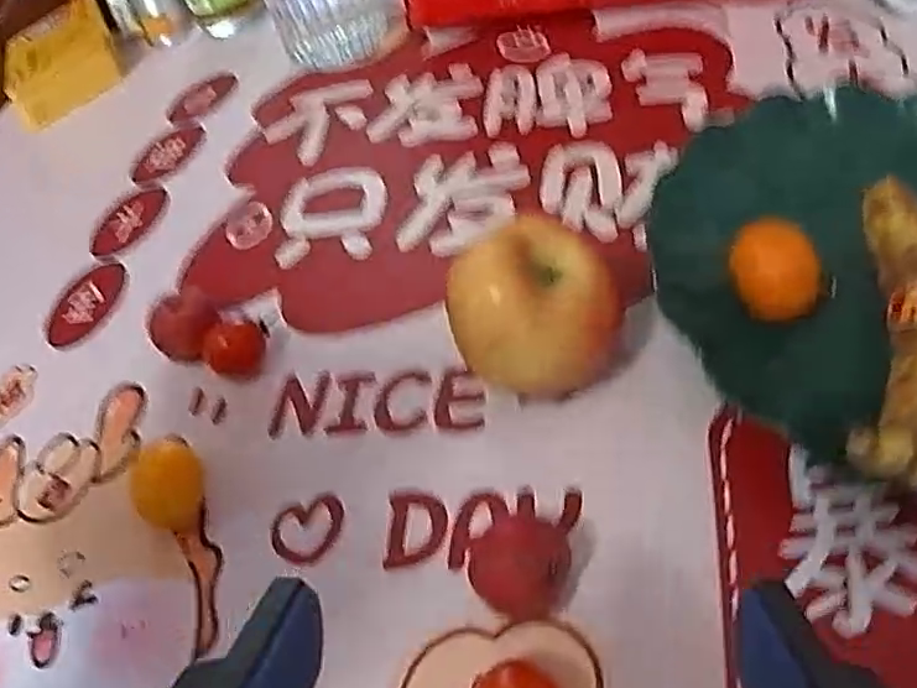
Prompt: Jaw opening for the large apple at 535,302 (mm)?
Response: 61 mm

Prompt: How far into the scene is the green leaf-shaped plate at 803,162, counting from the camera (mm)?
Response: About 335 mm from the camera.

